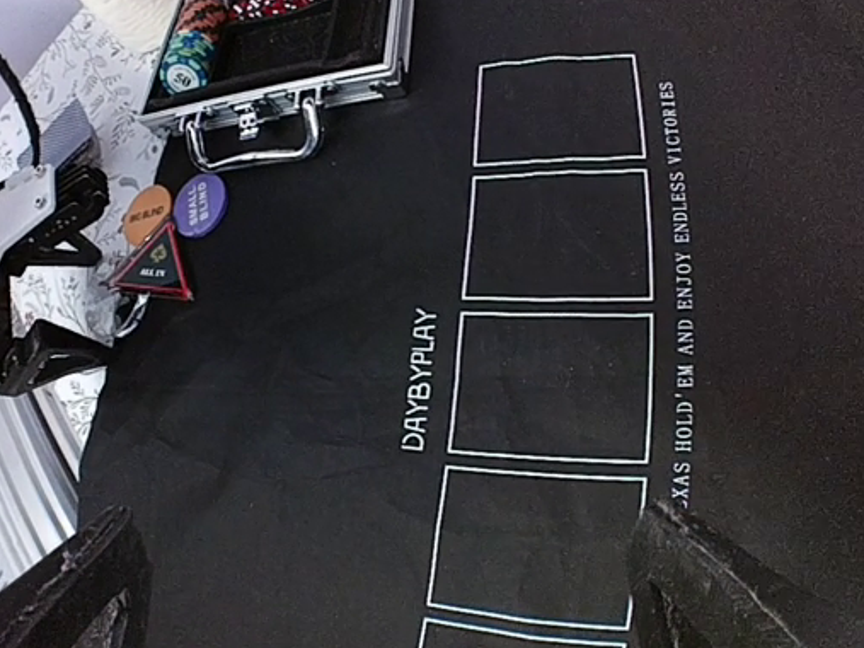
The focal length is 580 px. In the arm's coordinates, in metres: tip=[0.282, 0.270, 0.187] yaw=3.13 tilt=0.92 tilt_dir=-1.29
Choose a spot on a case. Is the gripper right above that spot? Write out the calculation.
Case: at (288, 69)
Where the gripper would land: (528, 504)
Offset right in the picture ≈ -0.112 m
Offset up in the picture ≈ 0.255 m
Picture right, in the arm's axes = (cos(yaw), sin(yaw)) = (cos(3.13), sin(3.13)) = (-1.000, 0.012)
Picture up, in the arm's axes = (-sin(yaw), cos(yaw)) = (-0.012, -1.000)
Move = offset right · picture right + offset up · picture up = -0.112 · (-1.000, 0.012) + 0.255 · (-0.012, -1.000) = (0.109, -0.256) m
Target = tip + move = (0.282, 0.270) + (0.109, -0.256) = (0.391, 0.014) m
Length of the move = √(0.109² + (-0.256)²) = 0.278 m
Lined up (within 0.02 m)? 0.278 ≥ 0.02, so no
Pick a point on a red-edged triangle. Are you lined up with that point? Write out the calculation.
Red-edged triangle: at (152, 270)
Where the gripper would land: (528, 504)
Offset right in the picture ≈ -0.232 m
Offset up in the picture ≈ 0.151 m
Picture right, in the arm's axes = (cos(yaw), sin(yaw)) = (cos(3.13), sin(3.13)) = (-1.000, 0.012)
Picture up, in the arm's axes = (-sin(yaw), cos(yaw)) = (-0.012, -1.000)
Move = offset right · picture right + offset up · picture up = -0.232 · (-1.000, 0.012) + 0.151 · (-0.012, -1.000) = (0.230, -0.154) m
Target = tip + move = (0.282, 0.270) + (0.230, -0.154) = (0.512, 0.116) m
Length of the move = √(0.230² + (-0.154)²) = 0.277 m
Lined up (within 0.02 m)? 0.277 ≥ 0.02, so no
